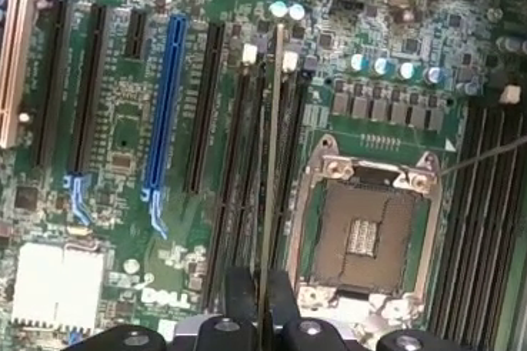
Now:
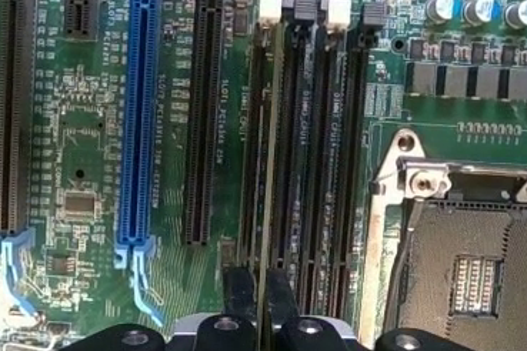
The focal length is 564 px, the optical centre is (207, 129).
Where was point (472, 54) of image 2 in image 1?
[373, 93]
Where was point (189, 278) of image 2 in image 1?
[185, 215]
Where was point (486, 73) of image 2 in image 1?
[379, 105]
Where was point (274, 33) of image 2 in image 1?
[251, 68]
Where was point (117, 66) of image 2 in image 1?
[154, 78]
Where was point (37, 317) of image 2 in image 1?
[87, 230]
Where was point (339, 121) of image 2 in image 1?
[287, 126]
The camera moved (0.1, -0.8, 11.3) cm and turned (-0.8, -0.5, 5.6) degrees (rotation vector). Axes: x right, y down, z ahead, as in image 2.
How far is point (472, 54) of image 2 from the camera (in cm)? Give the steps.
In image 1: (373, 93)
Lens distortion: small
Without the rotation = (373, 93) rotated by (0.8, 0.5, -5.6) degrees = (374, 69)
Shift in x = 374 - 472 = -98 px
Pixels from centre = 374 - 207 = 167 px
Depth = (focal length · move right - pixels from centre · move ahead) / shift = (564 · 0.1 - 167 · 11.3) / (-98) = (56.4 - 1887.1) / (-98) = -1830.7 / (-98) = 18.7 cm
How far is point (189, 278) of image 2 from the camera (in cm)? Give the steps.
In image 1: (185, 215)
Lens distortion: small
Without the rotation = (185, 215) rotated by (0.8, 0.5, -5.6) degrees = (198, 208)
Shift in y = 208 - 278 = -70 px
Pixels from centre = 208 - 129 = 79 px
Depth = (focal length · move down - pixels from centre · move ahead) / shift = (564 · (-0.8) - 79 · 11.3) / (-70) = (-451.2 - 892.7) / (-70) = -1343.9 / (-70) = 19.2 cm
